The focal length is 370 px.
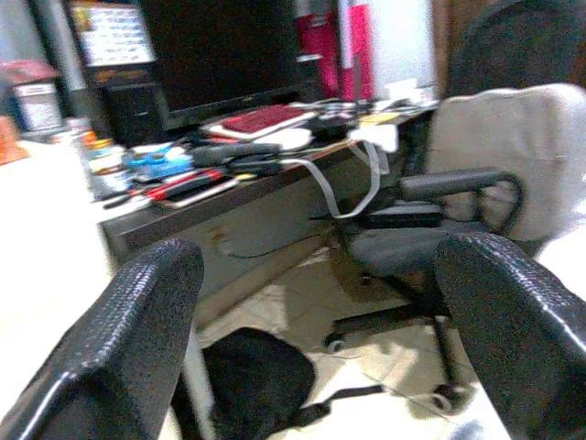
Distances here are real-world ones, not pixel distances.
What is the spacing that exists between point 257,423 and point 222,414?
84mm

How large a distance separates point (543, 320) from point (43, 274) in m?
0.57

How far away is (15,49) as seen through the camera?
2.815 feet

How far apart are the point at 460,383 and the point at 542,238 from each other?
42.9 centimetres

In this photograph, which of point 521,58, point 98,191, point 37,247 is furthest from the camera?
point 521,58

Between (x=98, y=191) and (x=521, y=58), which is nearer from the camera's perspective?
(x=98, y=191)

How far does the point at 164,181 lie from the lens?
659 mm

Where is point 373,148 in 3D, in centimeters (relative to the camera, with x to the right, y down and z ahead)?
(18.5, -16.8, 89.3)

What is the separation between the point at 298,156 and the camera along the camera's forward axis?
80.9cm

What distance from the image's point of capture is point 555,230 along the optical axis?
0.76 m

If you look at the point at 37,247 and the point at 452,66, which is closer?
the point at 37,247

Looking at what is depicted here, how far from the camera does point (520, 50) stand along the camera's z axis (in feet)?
2.89

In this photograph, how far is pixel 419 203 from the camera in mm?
1039

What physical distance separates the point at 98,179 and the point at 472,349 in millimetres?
687

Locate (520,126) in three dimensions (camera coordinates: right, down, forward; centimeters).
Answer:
(47.9, -19.9, 79.1)

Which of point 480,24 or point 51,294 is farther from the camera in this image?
point 480,24

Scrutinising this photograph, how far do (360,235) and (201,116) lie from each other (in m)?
0.52

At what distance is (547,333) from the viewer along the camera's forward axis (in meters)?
0.06

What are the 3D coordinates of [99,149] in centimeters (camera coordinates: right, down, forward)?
(-34.5, -12.2, 65.4)

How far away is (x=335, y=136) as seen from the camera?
0.92 m

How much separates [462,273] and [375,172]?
0.80 m

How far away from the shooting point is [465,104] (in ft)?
3.01

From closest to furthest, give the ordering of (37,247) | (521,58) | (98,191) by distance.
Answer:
(37,247) → (98,191) → (521,58)
